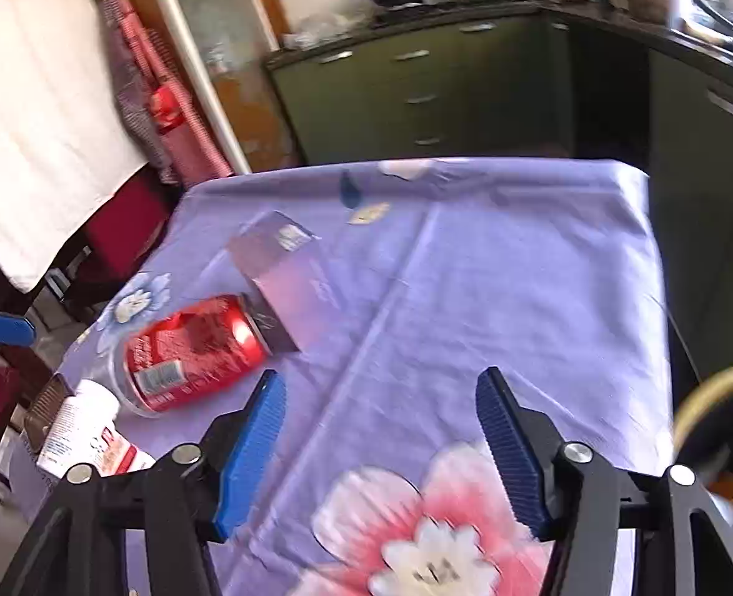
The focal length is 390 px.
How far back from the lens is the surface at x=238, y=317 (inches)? 10.7 inches
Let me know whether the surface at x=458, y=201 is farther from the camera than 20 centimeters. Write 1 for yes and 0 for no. 1
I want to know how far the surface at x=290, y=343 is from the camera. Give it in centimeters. 29.3 centimeters
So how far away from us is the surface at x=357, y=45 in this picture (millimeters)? 1457 millimeters
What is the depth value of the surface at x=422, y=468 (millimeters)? 205 millimeters
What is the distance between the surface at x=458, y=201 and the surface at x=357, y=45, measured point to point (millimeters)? 1499 millimeters
